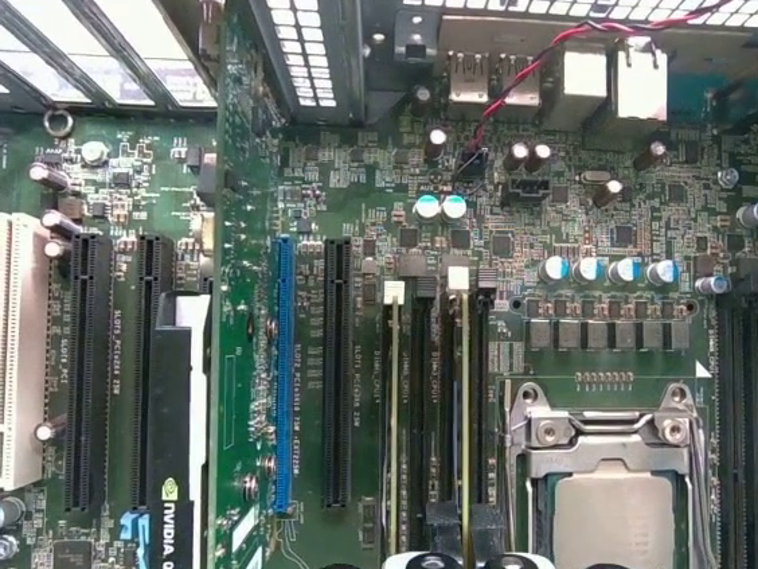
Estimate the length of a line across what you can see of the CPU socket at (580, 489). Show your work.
Real size ≈ 7.3 cm
Opposite edges: (508, 489), (707, 491)
Size in pixels = √((707 - 508)² + (491 - 489)²) = 199 px
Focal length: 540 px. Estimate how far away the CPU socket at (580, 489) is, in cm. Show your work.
Depth = focal length × real size / size in pixels = 540 × 7.3 / 199 = 19.8 cm
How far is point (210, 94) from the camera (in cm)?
17.1
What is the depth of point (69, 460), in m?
0.169
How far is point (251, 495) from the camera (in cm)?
13.6
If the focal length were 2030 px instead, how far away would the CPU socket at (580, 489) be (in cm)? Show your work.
Depth = focal length × real size / size in pixels = 2030 × 7.3 / 199 = 74.5 cm
